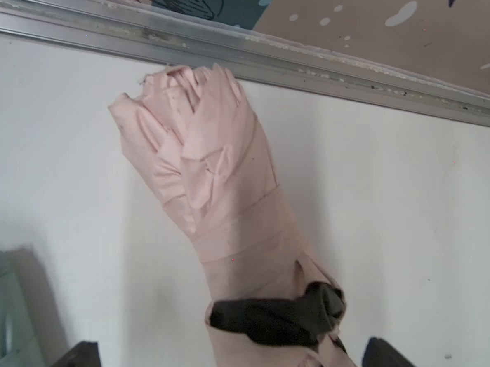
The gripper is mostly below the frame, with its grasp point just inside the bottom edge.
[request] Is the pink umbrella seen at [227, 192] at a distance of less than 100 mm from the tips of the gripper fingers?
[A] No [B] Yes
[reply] B
